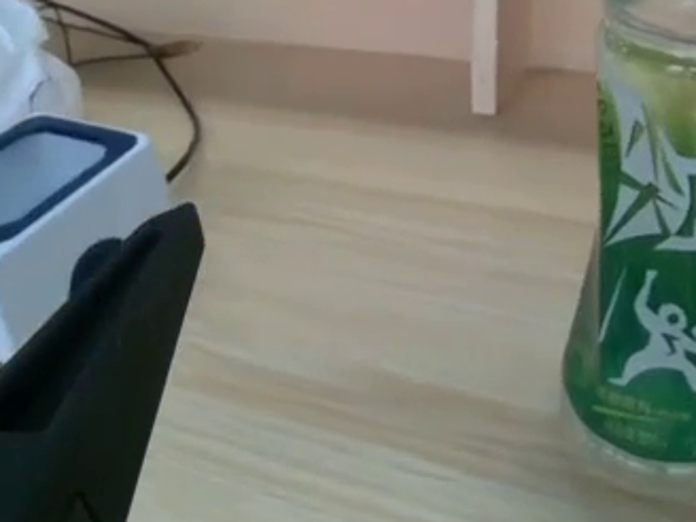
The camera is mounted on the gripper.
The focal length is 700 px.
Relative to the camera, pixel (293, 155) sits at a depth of 48.2 cm.
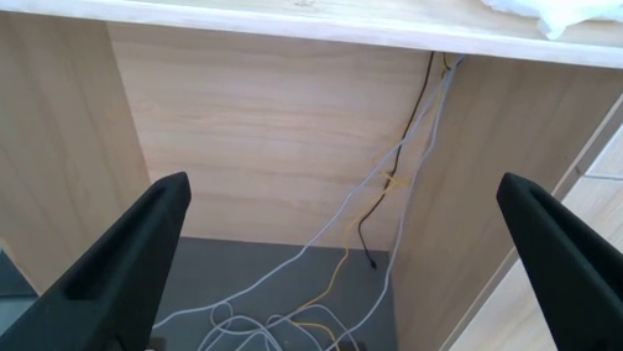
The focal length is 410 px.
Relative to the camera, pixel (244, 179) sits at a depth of 119.3 cm.
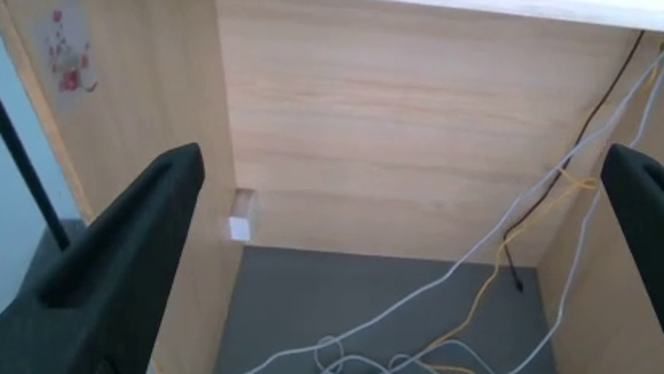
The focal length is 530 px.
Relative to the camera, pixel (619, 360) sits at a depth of 94.7 cm.
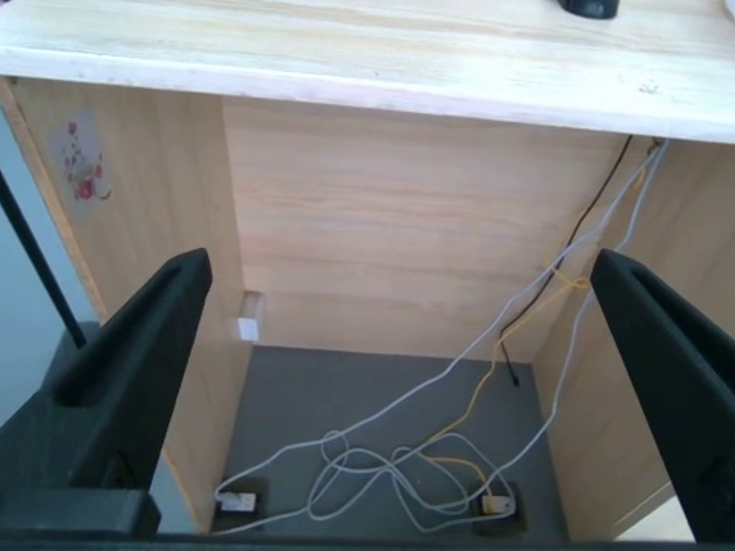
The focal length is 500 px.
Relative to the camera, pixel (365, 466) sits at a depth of 115.7 cm.
